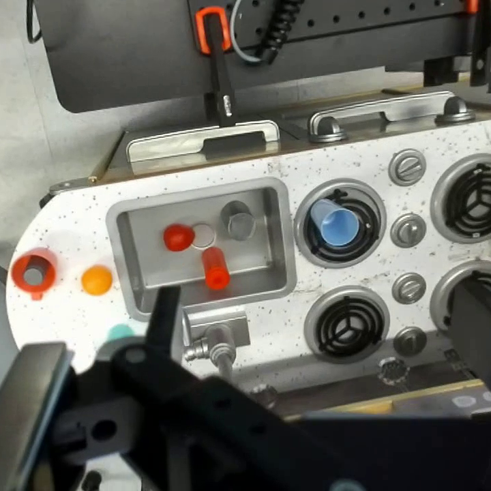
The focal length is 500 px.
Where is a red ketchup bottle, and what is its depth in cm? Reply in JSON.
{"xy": [215, 268], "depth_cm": 68.6}
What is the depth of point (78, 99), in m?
0.48
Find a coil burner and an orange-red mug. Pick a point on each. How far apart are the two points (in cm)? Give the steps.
Coil burner: at (369, 221), depth ≈ 69.7 cm
Orange-red mug: at (21, 281), depth ≈ 65.0 cm
Difference in the image plane ≈ 47.3 cm
Depth difference = 69.7 - 65.0 = 4.7 cm
Total distance = sqrt(difference in the image plane^2 + depth difference^2) = sqrt(47.3^2 + 4.7^2) = 47.5 cm
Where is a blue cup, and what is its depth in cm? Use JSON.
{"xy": [333, 224], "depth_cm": 61.8}
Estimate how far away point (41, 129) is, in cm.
116.7
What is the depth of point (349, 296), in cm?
73.4
